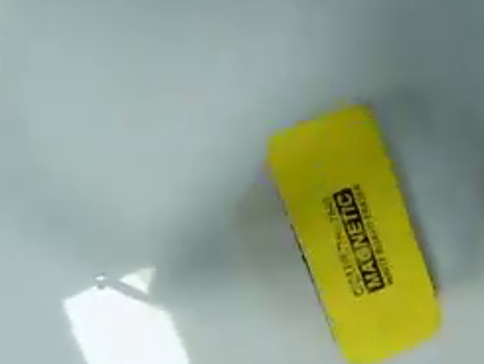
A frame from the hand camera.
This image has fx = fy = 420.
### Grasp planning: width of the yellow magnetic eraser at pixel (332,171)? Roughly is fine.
0.05 m.

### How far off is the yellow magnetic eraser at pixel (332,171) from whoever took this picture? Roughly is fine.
0.17 m.

